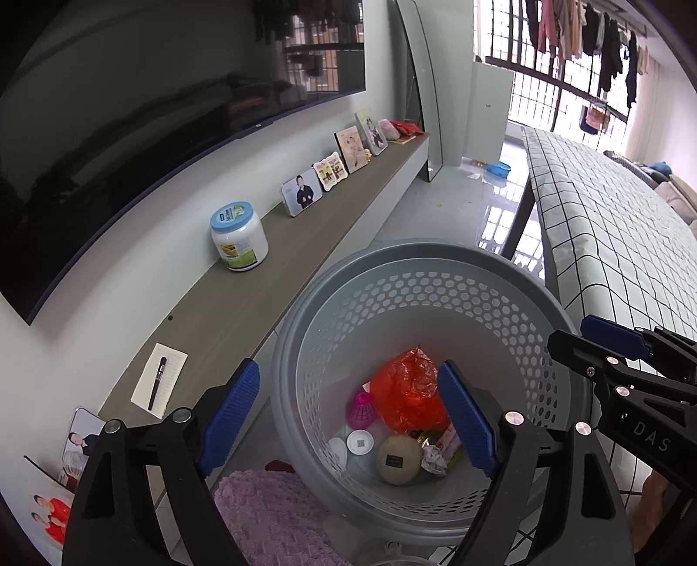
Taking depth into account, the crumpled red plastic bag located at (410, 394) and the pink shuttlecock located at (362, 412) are 8.7 cm apart.
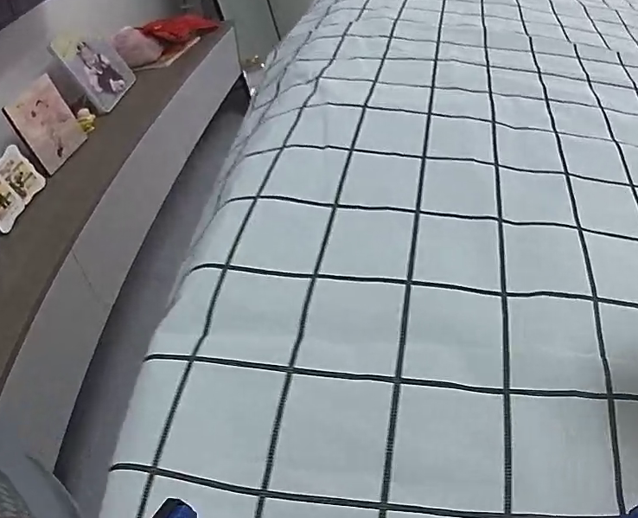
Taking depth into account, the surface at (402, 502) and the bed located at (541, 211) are 15.8 cm apart.
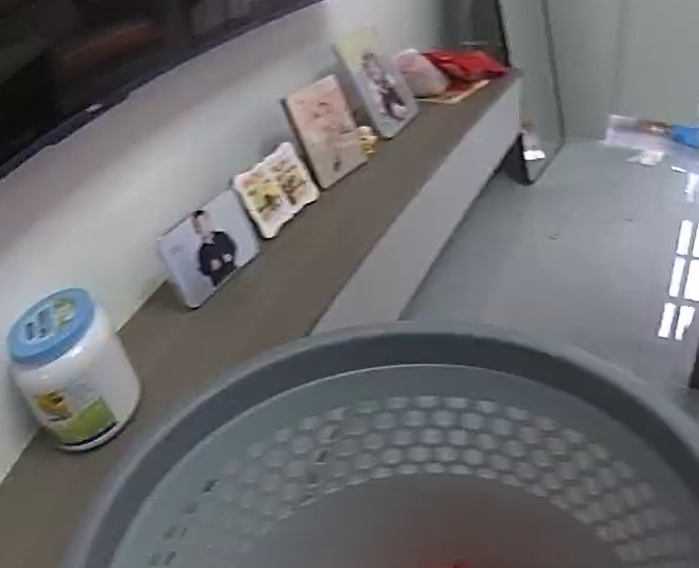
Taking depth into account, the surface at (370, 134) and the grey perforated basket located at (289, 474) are 111.7 cm apart.
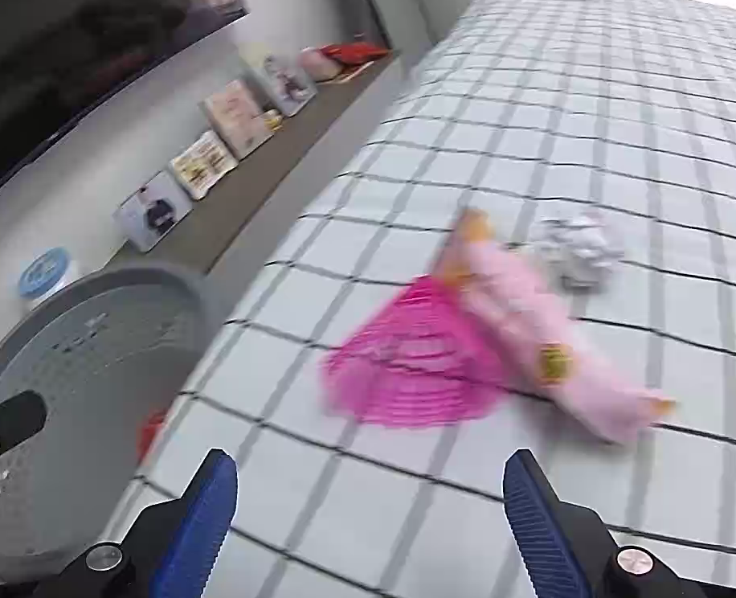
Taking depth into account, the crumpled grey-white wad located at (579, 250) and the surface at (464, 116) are 20.2 cm apart.
